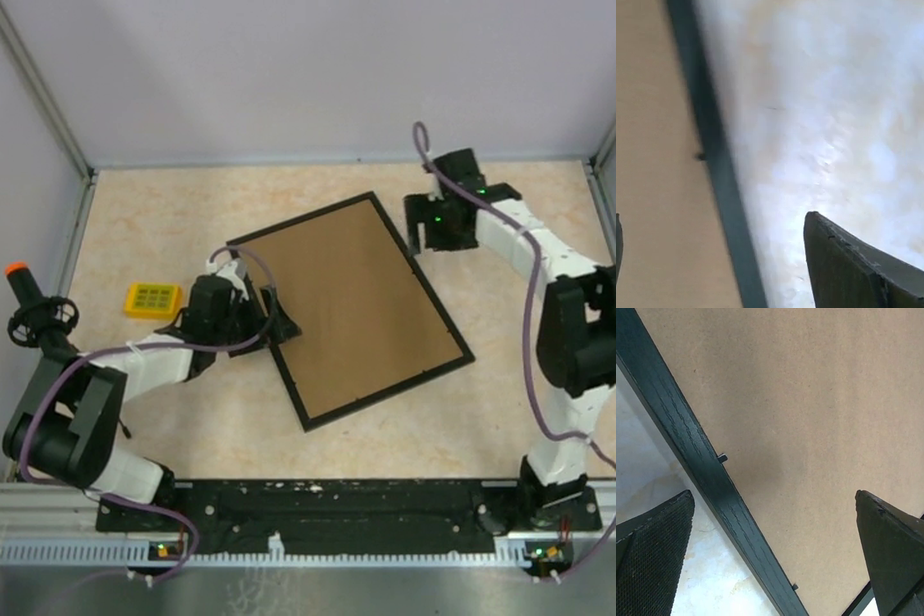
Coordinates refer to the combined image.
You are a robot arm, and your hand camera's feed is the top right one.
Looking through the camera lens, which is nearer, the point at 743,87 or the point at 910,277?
the point at 910,277

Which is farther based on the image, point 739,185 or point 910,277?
point 739,185

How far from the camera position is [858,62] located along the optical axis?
0.22 meters

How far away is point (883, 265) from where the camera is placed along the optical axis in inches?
3.74

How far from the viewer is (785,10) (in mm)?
215

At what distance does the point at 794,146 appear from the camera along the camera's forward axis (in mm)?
234

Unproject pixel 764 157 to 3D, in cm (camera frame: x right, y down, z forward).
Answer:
(-0.4, 0.3, 23.5)

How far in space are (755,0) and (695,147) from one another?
3.57 inches

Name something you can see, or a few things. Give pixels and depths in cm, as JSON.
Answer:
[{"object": "thin black rail", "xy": [710, 129], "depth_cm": 22.9}]

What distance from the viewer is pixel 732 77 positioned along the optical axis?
22.2cm

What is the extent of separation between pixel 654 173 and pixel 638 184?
0.01 metres

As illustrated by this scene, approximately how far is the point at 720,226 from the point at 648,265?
58 mm

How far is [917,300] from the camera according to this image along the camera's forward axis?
7.1 centimetres

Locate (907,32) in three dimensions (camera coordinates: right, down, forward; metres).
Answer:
(0.075, -0.066, 0.222)

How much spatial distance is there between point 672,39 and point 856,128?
0.12m

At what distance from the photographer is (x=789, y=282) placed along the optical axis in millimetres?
258

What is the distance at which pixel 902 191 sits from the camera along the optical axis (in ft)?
0.81

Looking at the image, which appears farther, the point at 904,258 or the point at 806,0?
the point at 904,258
